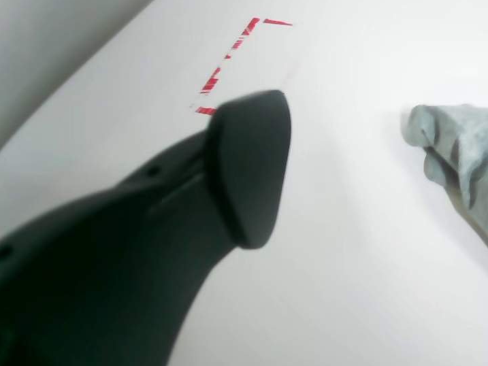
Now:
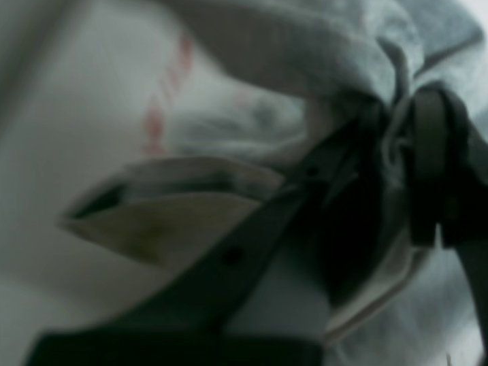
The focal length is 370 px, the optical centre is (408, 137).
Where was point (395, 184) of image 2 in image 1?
moved
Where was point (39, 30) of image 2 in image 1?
[136, 6]
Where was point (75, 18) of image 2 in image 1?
out of view
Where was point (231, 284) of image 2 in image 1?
on the gripper
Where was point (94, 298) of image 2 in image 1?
hidden
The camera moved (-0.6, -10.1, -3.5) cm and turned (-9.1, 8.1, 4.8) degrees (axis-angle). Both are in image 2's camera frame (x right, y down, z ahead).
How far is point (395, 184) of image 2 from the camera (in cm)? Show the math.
In image 1: it moved, so can't triangulate
Depth ≈ 10.2 cm
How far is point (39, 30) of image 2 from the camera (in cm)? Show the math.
In image 1: (136, 6)
Lens distortion: too large to triangulate
Depth ≈ 51.4 cm
